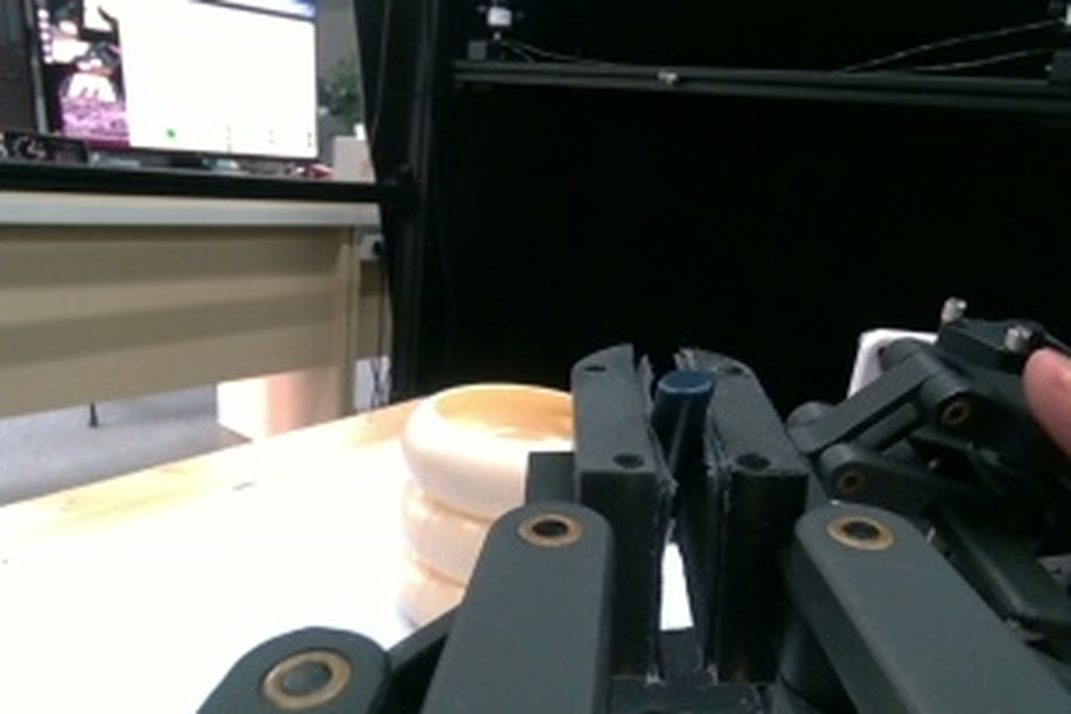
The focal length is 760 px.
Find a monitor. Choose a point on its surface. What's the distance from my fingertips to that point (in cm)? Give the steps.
Where the fingertips would meet: at (648, 423), depth ~ 11.2 cm
Monitor: at (180, 68), depth ~ 188.1 cm
Ahead = object depth - fingertip depth = 188.1 - 11.2 = 176.9 cm
Right of the fingertips ~ -101.0 cm
Down from the fingertips ~ -85.4 cm
Straight-line distance = sqrt(ahead**2 + right**2 + down**2) = sqrt(176.9**2 + (-101.0)**2 + (-85.4)**2) = 220.9 cm
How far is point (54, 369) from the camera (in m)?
1.418
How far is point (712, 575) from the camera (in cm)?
9.0
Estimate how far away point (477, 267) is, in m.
1.466
